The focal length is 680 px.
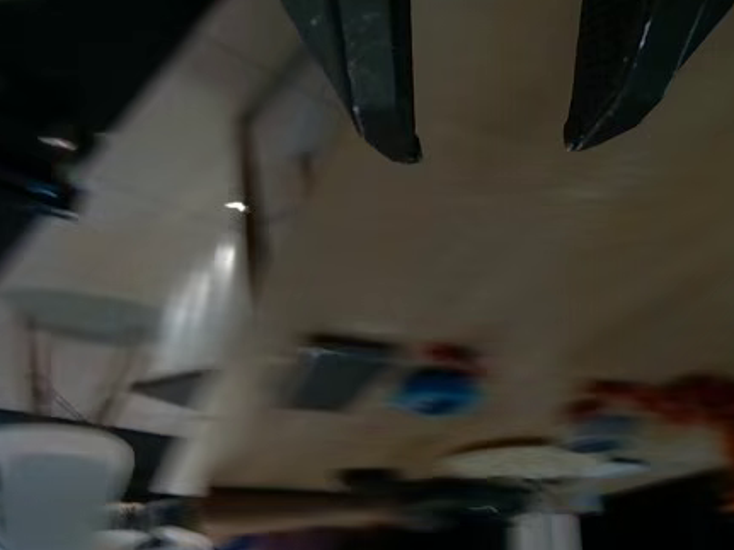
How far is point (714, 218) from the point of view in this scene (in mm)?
315

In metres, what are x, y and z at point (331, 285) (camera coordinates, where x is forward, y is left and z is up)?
(0.402, 0.019, -0.005)

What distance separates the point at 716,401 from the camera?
578mm

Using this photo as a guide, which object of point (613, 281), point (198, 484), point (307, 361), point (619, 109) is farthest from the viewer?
point (198, 484)

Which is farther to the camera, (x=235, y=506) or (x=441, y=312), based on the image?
(x=235, y=506)

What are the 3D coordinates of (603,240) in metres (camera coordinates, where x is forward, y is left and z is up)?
(0.341, -0.121, 0.018)

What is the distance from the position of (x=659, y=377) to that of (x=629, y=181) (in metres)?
0.312

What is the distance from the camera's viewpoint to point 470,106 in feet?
0.822

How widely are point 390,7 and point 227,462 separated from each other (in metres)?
0.881

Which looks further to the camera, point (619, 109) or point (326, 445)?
point (326, 445)

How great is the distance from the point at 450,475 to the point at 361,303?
59.8 cm

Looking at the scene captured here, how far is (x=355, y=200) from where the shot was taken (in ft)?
1.035

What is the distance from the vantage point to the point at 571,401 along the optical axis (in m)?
0.616

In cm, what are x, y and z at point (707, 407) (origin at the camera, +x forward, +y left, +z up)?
(58.9, -30.1, -11.7)

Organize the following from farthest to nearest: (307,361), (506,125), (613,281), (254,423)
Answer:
1. (254,423)
2. (307,361)
3. (613,281)
4. (506,125)

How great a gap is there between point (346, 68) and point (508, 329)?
39.3 centimetres

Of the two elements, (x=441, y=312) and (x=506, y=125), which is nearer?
(x=506, y=125)

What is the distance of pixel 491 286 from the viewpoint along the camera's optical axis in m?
0.397

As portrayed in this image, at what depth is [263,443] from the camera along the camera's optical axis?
0.805 meters

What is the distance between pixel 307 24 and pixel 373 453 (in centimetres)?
79.8

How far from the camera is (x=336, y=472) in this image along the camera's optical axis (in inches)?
36.35

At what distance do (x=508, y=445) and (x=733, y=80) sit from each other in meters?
0.608

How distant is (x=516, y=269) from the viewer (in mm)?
374
